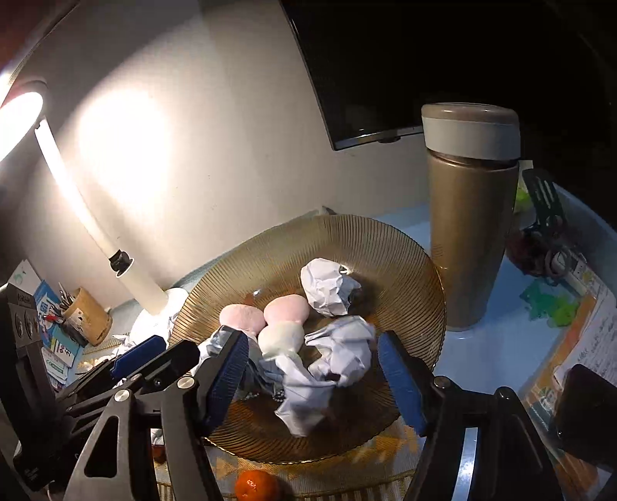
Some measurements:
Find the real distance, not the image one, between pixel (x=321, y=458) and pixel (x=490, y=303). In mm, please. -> ~232 millimetres
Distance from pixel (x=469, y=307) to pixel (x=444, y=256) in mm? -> ~59 millimetres
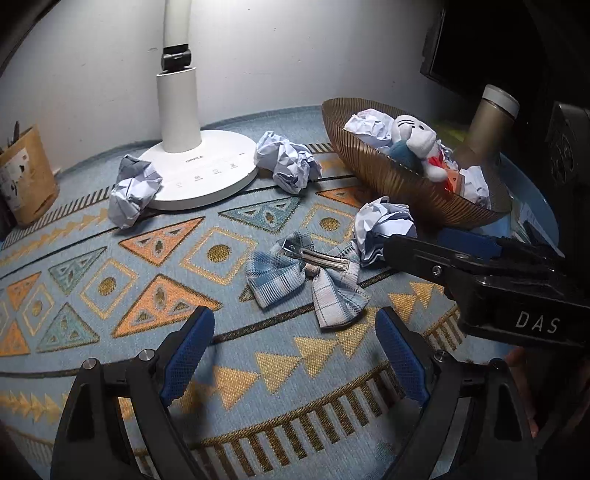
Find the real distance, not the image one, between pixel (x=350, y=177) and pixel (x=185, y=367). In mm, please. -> ~254 millimetres
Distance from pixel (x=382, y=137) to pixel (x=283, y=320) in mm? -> ~169 millimetres
